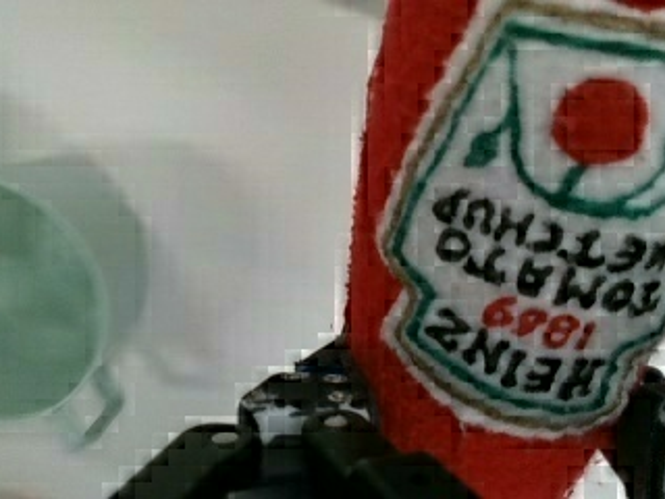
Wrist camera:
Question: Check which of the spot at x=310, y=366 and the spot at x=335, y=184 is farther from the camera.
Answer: The spot at x=335, y=184

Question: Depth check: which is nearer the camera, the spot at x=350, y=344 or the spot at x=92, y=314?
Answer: The spot at x=350, y=344

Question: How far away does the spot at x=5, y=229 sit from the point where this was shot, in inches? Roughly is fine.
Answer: 13 inches

